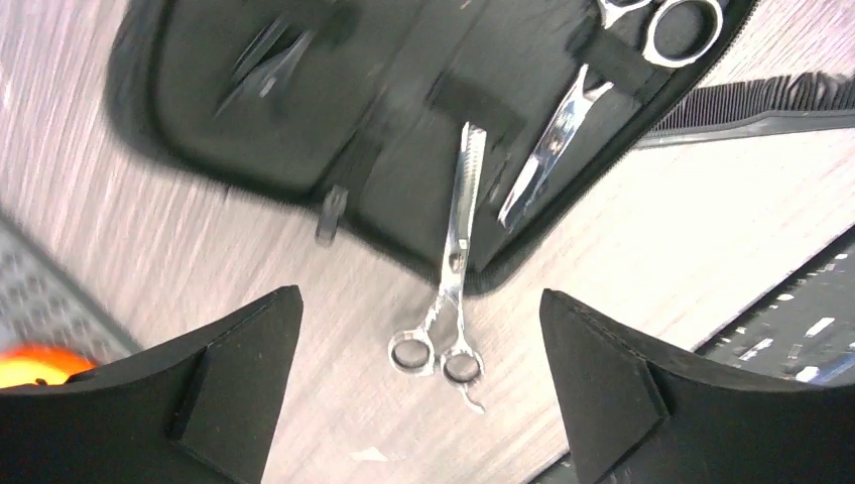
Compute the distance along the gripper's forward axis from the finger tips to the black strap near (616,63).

3 in

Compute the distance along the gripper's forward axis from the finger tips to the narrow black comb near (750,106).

3 in

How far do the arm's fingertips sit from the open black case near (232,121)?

4 in

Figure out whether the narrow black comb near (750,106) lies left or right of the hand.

right

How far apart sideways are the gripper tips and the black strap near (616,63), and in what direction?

right: 3 in

